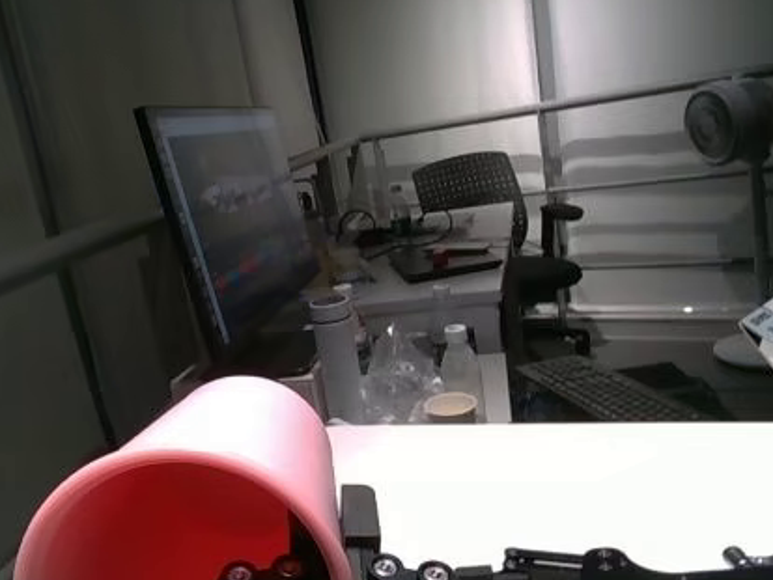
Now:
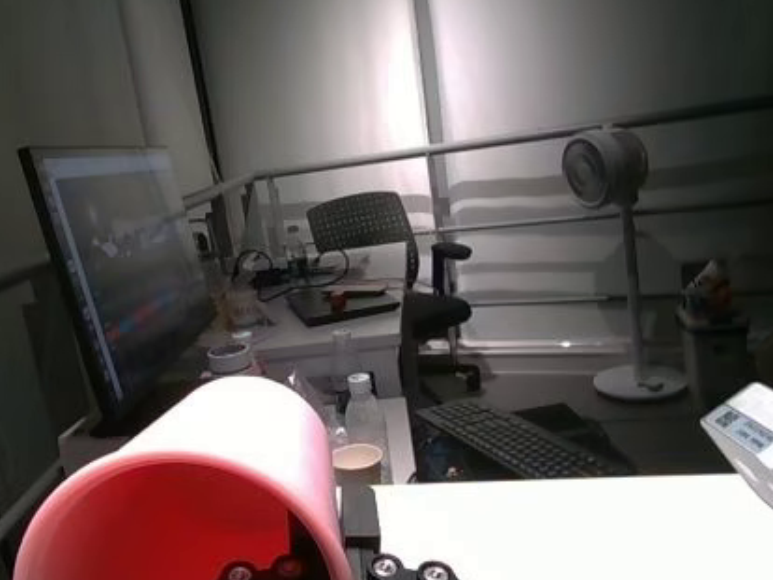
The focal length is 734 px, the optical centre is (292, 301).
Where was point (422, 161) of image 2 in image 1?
[533, 119]
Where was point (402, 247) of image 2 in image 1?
[509, 207]
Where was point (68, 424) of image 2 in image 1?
[179, 370]
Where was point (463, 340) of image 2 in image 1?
[574, 304]
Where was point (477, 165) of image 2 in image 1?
[591, 122]
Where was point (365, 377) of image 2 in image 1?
[461, 328]
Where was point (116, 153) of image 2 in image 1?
[224, 114]
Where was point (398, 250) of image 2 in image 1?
[505, 211]
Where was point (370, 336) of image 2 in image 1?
[471, 292]
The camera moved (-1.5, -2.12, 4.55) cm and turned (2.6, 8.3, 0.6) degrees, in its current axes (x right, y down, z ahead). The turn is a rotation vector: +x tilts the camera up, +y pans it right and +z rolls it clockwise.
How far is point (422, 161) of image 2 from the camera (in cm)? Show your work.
Same point in image 1: (533, 119)
Lens distortion: small
Corrected for the turn = (533, 119) rotated by (-2.6, -8.3, -0.6) degrees = (416, 158)
Shift in x = 416 - 422 = -6 px, too small to triangulate
Depth by eye: about 291.3 cm
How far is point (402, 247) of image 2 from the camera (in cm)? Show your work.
Same point in image 1: (509, 207)
Lens distortion: small
Corrected for the turn = (509, 207) rotated by (-2.6, -8.3, -0.6) degrees = (396, 241)
Shift in x = 396 - 402 = -6 px, too small to triangulate
Depth by eye: about 229.2 cm
